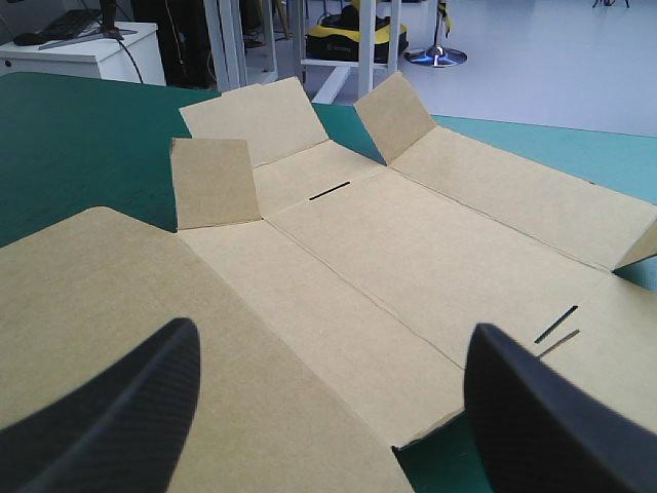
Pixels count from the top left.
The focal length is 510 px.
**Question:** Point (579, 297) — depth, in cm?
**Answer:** 43.2 centimeters.

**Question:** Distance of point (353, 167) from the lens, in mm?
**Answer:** 624 millimeters.

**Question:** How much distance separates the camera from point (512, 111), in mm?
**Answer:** 2497 millimeters.

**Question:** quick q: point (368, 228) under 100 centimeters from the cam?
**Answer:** Yes.

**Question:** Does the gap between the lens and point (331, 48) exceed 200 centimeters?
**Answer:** Yes.

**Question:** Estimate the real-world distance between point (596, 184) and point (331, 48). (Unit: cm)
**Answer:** 250.8 centimeters.

